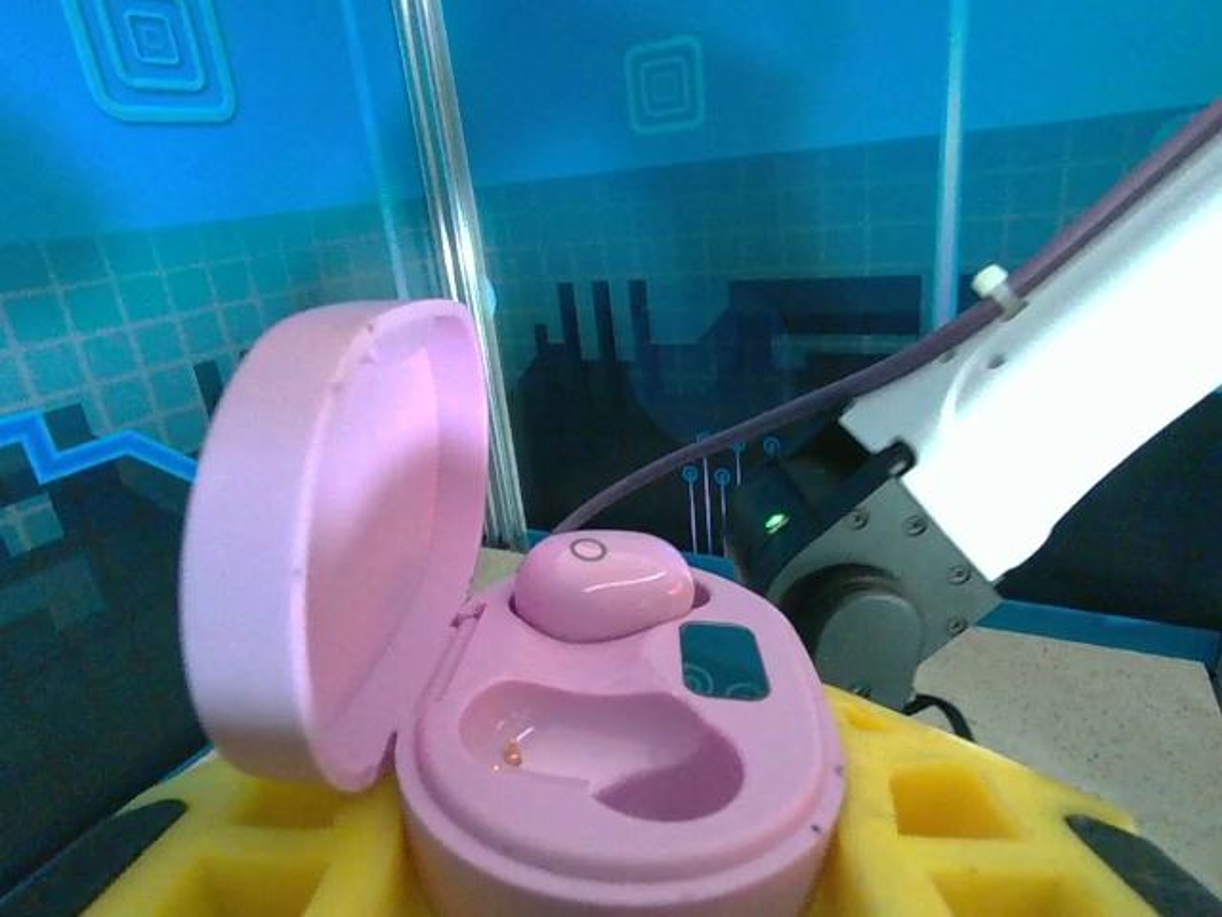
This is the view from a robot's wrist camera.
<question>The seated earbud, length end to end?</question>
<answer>2 centimetres.</answer>
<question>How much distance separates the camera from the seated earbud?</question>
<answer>8 centimetres.</answer>
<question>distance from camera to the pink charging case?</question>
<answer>6 centimetres.</answer>
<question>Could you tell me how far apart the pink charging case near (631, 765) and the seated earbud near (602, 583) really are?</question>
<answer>2 centimetres.</answer>
